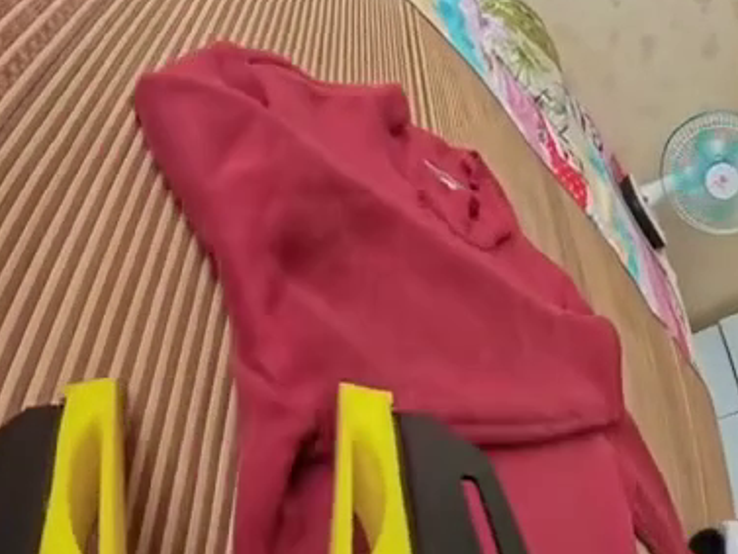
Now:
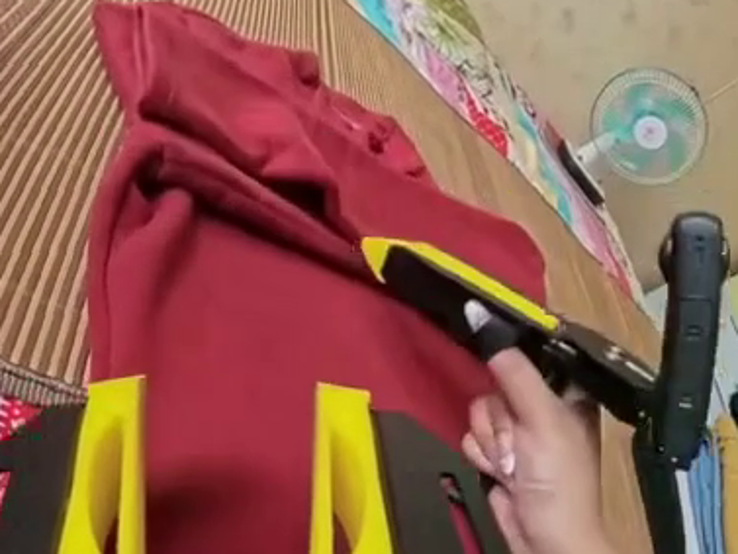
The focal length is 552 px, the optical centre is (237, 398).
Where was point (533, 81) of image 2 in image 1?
[603, 110]
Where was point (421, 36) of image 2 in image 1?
[501, 61]
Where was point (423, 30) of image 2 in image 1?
[502, 54]
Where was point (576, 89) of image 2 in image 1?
[647, 123]
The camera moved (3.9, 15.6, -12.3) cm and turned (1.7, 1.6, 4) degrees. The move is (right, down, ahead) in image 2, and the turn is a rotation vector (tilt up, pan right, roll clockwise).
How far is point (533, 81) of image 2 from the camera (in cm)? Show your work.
Match in image 1: (603, 110)
Lens distortion: too large to triangulate
Estimated depth ~ 170.6 cm
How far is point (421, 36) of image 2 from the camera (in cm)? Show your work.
Match in image 1: (501, 61)
Lens distortion: too large to triangulate
Estimated depth ~ 120.3 cm
